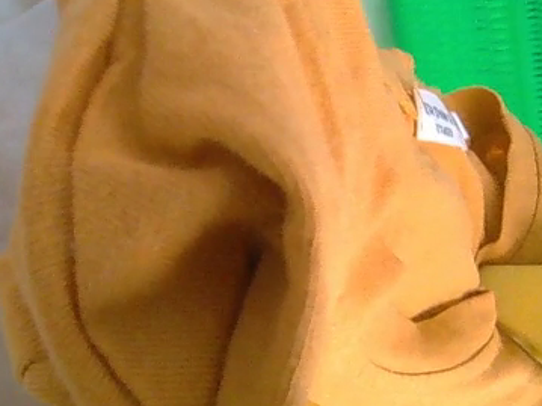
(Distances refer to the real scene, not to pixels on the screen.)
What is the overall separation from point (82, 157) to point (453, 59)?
1.368 feet

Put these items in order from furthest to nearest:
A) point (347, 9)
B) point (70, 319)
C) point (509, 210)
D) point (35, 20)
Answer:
point (509, 210), point (35, 20), point (347, 9), point (70, 319)

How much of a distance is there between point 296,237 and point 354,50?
3.8 cm

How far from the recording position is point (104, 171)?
6.5 cm

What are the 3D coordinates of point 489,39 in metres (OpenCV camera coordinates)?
(0.147, -0.111, 0.417)

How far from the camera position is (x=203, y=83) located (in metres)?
0.07

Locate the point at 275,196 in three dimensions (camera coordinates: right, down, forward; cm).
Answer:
(0.0, -0.1, 6.8)

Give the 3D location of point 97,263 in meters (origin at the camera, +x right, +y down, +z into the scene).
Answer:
(-0.019, 0.007, 0.063)

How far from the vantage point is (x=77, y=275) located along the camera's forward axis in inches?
2.47

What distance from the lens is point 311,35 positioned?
8.0 centimetres

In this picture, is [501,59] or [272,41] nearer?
[272,41]

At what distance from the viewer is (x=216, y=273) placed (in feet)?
0.22

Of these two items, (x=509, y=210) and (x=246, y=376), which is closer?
(x=246, y=376)

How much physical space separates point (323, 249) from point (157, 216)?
18 mm

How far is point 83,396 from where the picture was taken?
0.06 meters

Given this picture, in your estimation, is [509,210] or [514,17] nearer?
[509,210]

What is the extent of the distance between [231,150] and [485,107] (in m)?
0.20

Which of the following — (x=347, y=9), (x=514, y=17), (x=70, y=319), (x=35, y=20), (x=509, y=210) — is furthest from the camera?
(x=514, y=17)

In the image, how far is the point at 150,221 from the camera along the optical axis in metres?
0.06

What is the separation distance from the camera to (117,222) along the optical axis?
0.209ft

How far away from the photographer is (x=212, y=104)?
2.62 inches

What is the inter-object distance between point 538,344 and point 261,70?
0.18 m
